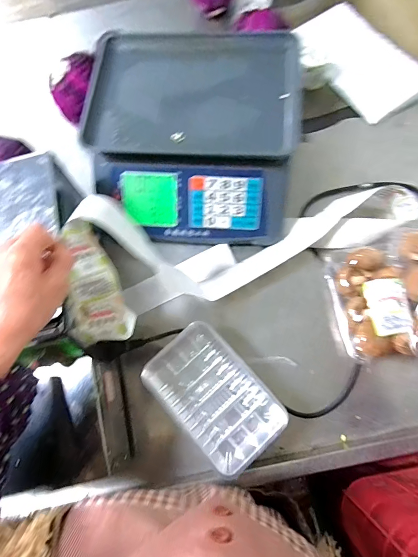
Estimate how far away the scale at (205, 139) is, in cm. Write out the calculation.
Opposite edges: (80, 134), (301, 134)
Physical size ≈ 38.0 cm
Size in the image = 301 - 80 = 221 px
Focal length ≈ 330 px
Distance from the camera = focal length * physical size / size in the image = 330 * 38.0 / 221 = 56.7 cm
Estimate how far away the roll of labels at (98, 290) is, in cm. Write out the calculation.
Opposite edges: (78, 218), (87, 347)
Physical size ≈ 14.6 cm
Size in the image = sqrt((87 - 78)^2 + (347 - 218)^2) = 129 px
Distance from the camera = focal length * physical size / size in the image = 330 * 14.6 / 129 = 37.3 cm
